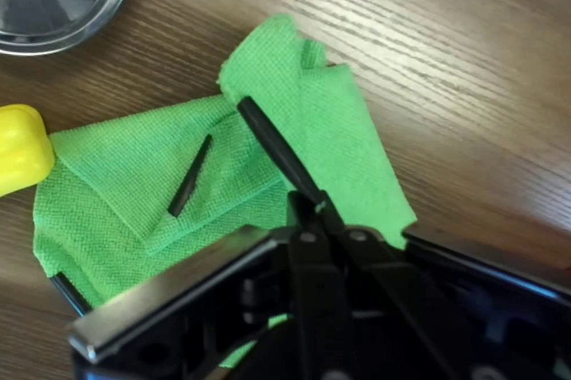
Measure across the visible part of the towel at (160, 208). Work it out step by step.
Actual span ≈ 19.7 cm
Edges: (40, 262), (370, 117)
Span in the image = √((370 − 40)² + (262 − 117)²) = 360 px
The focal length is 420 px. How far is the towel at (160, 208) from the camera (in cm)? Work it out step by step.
Distance = focal length × actual span ÷ span in the image = 420 × 19.7 ÷ 360 = 23.0 cm
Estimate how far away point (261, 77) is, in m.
0.19
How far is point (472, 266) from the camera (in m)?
0.11
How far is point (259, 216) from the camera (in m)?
0.24
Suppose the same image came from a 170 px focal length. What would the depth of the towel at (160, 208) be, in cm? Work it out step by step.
Distance = focal length × actual span ÷ span in the image = 170 × 19.7 ÷ 360 = 9.3 cm
